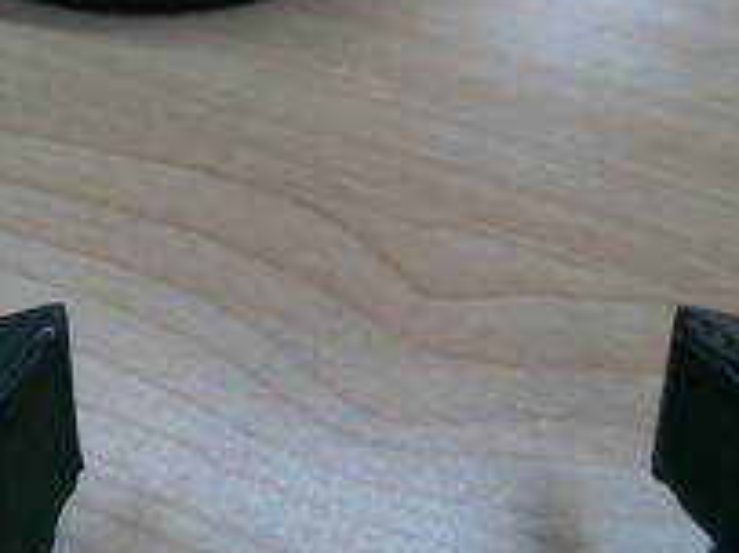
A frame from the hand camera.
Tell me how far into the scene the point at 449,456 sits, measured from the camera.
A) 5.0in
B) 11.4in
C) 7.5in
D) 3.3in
A) 5.0in
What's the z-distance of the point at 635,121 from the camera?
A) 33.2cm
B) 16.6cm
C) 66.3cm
B) 16.6cm
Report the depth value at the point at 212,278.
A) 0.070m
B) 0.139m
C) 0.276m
B) 0.139m
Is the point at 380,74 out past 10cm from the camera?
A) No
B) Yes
B) Yes
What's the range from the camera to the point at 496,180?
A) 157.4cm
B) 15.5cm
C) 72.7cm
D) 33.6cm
B) 15.5cm
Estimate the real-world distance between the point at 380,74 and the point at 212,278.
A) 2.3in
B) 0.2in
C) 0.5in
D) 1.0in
A) 2.3in
